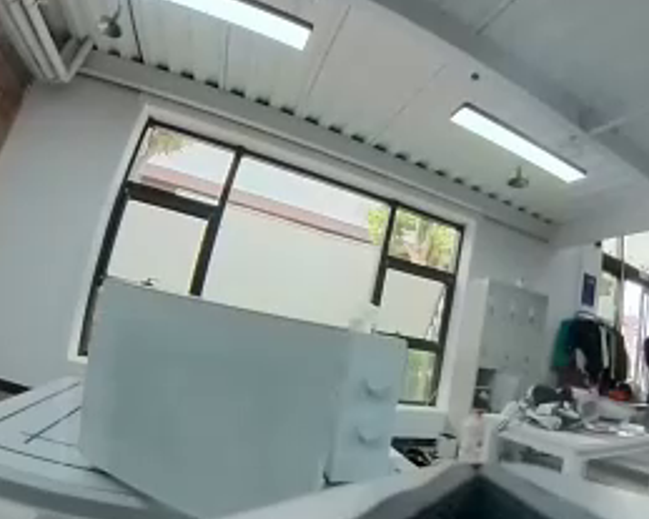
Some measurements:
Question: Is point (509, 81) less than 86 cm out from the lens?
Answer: No

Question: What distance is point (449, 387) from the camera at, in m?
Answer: 3.622 m

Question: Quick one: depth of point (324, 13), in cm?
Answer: 222.5 cm

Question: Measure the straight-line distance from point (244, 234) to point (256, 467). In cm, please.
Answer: 332.3 cm

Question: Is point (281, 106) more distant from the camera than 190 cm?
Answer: Yes

